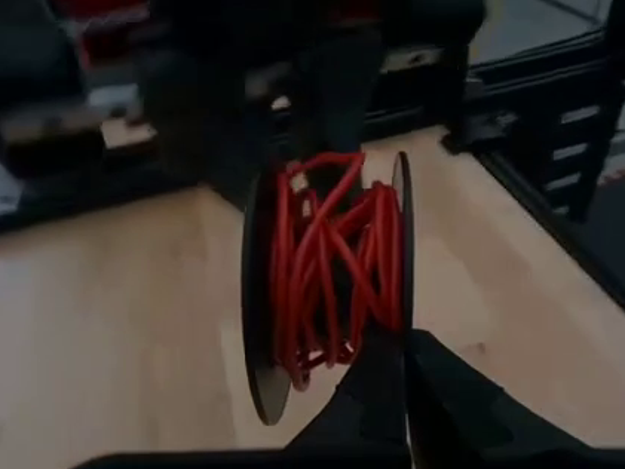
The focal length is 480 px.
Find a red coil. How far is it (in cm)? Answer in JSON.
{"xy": [315, 229], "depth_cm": 11.8}
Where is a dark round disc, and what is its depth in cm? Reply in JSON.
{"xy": [269, 382], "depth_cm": 12.0}
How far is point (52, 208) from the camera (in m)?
0.411
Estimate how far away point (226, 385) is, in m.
0.289
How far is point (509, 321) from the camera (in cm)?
30.8
